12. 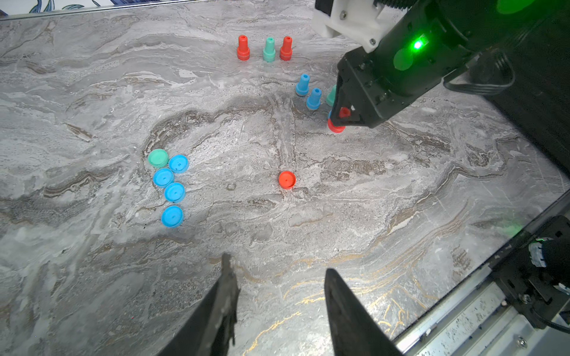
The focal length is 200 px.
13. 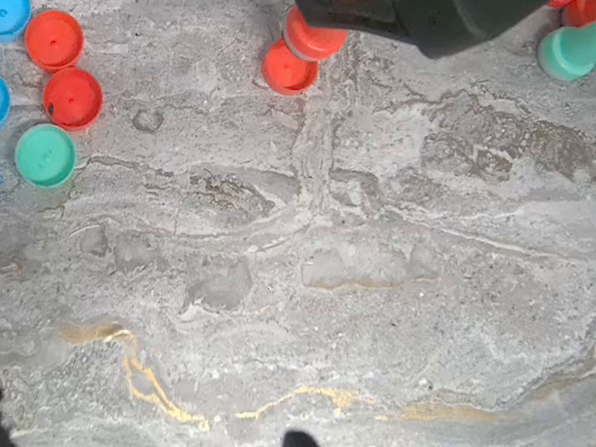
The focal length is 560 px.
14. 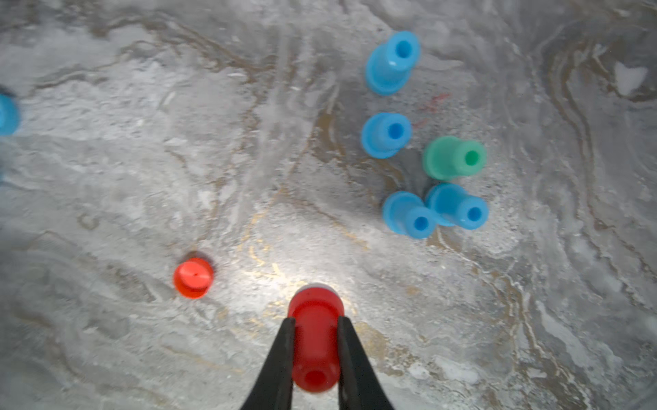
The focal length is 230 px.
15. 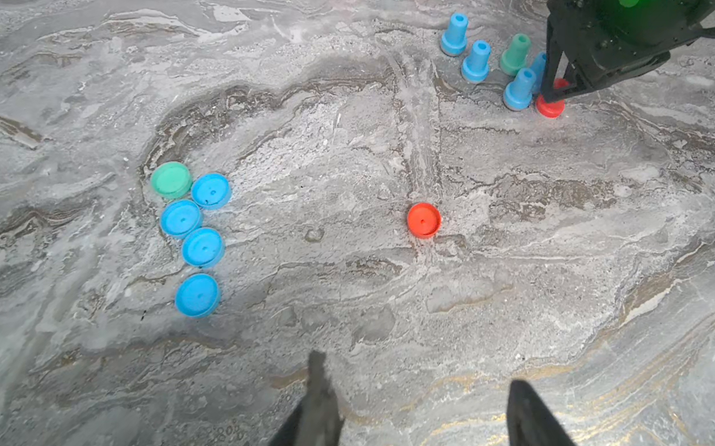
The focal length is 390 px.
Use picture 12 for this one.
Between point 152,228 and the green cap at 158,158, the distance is 3.7 inches.
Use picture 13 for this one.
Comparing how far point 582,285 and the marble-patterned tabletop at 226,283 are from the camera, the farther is point 582,285.
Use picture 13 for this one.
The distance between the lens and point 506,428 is 12.1 inches.
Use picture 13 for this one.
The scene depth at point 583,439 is 12.7 inches.
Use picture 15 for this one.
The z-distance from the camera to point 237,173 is 12.7 inches.
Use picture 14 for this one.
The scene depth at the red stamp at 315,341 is 3.1 inches.
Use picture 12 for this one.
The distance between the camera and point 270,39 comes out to 15.8 inches.
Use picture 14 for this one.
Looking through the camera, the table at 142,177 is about 6.2 inches away.
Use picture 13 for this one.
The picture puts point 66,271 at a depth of 9.0 inches.
